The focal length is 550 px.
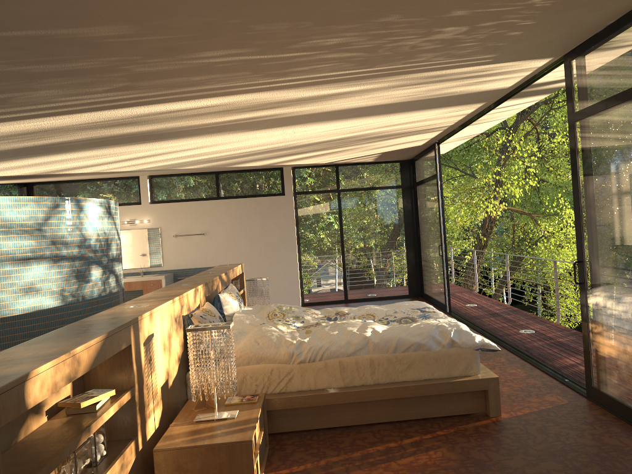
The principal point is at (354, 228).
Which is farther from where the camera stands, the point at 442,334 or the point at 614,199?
the point at 442,334

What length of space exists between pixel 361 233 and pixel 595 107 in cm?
644

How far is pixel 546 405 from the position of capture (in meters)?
3.86

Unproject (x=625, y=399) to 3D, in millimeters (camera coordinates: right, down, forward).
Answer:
(1718, 1078, 3457)

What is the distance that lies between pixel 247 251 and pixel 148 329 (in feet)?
21.7

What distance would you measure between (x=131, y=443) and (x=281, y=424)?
1.28m

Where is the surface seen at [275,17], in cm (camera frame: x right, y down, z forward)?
(-30, -80, 206)

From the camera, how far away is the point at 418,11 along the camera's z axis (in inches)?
92.2

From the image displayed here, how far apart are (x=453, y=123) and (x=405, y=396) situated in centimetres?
359

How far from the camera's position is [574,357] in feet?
16.5

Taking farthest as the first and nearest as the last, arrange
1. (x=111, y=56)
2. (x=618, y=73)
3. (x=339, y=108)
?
(x=339, y=108)
(x=618, y=73)
(x=111, y=56)

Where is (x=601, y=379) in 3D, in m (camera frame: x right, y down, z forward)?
(1.69, 1.03, 3.73)

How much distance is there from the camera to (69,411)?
7.56 ft

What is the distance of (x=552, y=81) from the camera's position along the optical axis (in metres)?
5.01

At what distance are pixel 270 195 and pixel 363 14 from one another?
7534mm

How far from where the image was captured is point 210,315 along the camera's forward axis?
391 cm

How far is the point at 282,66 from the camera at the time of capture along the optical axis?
267cm

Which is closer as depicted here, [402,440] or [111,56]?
[111,56]

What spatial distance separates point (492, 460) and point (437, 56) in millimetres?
2311

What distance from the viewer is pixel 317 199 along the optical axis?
971 centimetres

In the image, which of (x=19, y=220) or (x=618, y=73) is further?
(x=19, y=220)

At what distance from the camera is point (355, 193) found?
9.76 metres

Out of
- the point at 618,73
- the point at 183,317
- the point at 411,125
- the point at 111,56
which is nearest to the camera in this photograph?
the point at 111,56
